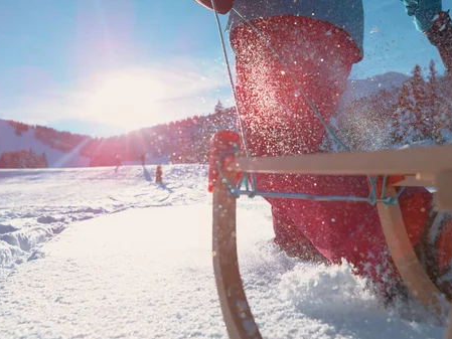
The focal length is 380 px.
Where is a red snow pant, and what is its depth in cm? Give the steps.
Location: (305, 134)
Edge pixels: (261, 19), (373, 281)
Span in pixels = √((373 − 261)² + (281 − 19)²) = 285 px
True span ≈ 80.0 cm
Distance = focal length × true span ÷ span in pixels = 380 × 80.0 ÷ 285 = 106.7 cm
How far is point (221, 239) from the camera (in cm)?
67.0
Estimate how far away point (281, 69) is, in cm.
106.3
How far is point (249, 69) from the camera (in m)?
1.103
